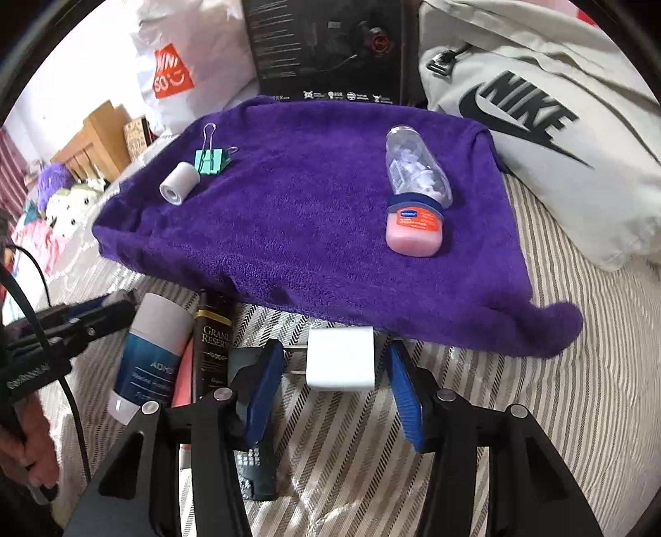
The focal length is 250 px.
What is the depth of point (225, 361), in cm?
12.1
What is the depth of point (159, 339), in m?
0.11
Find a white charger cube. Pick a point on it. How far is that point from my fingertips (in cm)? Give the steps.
Where the fingertips would meet: at (337, 350), depth ≈ 12.9 cm
White charger cube: at (341, 355), depth ≈ 10.6 cm
Ahead = object depth - fingertip depth = 10.6 - 12.9 = -2.3 cm
Right of the fingertips ≈ 0.1 cm
Down from the fingertips ≈ -0.5 cm
Distance = √(ahead² + right² + down²) = √((-2.3)² + 0.1² + (-0.5)²) = 2.4 cm
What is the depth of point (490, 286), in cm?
10.8
